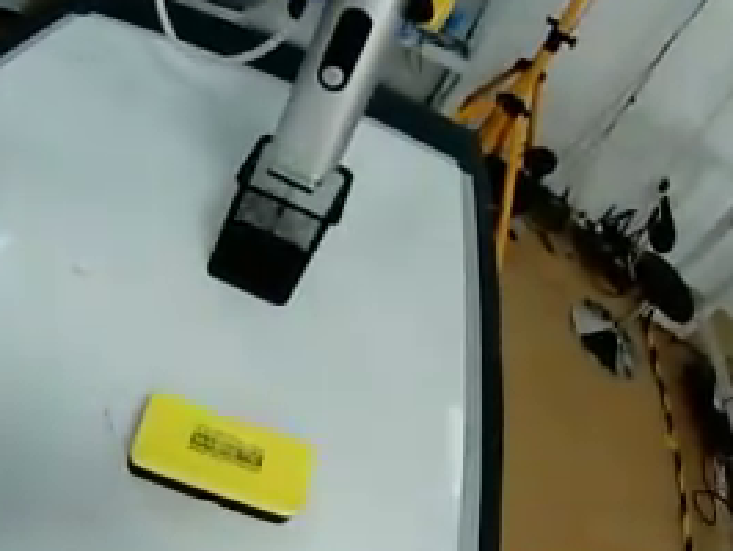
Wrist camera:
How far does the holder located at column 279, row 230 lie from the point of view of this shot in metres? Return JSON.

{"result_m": 0.418}

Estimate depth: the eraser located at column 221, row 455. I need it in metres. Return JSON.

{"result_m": 0.324}

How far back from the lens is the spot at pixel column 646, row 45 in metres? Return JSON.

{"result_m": 2.270}

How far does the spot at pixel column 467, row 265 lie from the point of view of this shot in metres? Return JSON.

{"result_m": 0.621}

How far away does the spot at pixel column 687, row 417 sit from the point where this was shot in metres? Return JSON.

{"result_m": 2.152}

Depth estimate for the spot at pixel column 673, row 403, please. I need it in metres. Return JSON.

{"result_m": 2.166}

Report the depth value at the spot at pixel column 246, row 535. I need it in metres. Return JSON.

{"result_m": 0.321}

